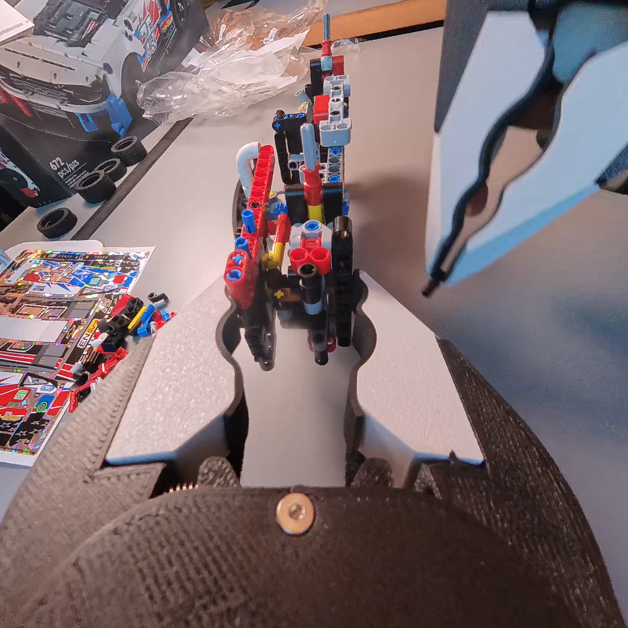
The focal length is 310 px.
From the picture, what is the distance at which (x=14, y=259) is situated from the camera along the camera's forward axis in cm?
31.5

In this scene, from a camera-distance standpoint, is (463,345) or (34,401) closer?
(463,345)

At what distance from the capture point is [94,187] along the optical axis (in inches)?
14.54

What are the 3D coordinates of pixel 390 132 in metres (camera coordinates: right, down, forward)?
(0.082, -0.201, 0.335)

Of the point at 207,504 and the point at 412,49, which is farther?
the point at 412,49

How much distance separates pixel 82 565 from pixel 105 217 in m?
0.418

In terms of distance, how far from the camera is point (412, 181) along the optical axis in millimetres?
285

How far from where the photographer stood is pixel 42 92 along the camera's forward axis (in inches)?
13.62

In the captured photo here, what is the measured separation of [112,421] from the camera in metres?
0.067

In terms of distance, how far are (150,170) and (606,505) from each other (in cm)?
51.8

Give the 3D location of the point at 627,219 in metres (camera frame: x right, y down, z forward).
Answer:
(0.210, -0.065, 0.219)

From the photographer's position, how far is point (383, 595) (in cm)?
4.4

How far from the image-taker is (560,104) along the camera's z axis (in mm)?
109

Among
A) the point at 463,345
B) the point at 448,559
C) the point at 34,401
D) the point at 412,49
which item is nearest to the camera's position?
the point at 448,559

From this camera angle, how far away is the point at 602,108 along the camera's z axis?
0.104 m

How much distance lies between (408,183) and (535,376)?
0.625 feet

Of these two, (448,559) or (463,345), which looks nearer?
(448,559)

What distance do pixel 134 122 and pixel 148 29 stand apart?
13.1 centimetres

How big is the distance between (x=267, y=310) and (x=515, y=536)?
0.102 meters

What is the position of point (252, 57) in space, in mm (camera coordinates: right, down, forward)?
(-77, -316, 361)

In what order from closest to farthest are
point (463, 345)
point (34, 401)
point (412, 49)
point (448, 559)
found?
point (448, 559)
point (463, 345)
point (34, 401)
point (412, 49)

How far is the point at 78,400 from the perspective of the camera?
0.723 ft

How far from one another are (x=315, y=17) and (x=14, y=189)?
0.494 m
